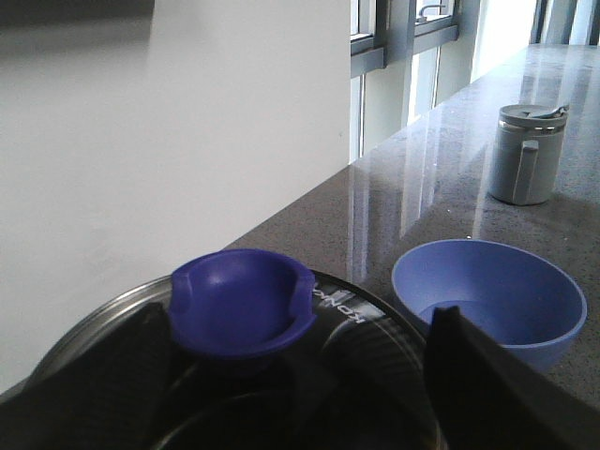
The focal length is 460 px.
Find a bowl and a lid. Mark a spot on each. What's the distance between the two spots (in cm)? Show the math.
Bowl: pixel (240, 305), depth ≈ 18.1 cm
Lid: pixel (516, 114), depth ≈ 63.6 cm
Offset in the image plane ≈ 35.7 cm
Depth offset = 63.6 − 18.1 = 45.5 cm
Total distance = √(offset in the image plane² + depth offset²) = √(35.7² + 45.5²) = 57.8 cm
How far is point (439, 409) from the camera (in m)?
0.106
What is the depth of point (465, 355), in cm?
9.3
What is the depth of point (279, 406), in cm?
17.1
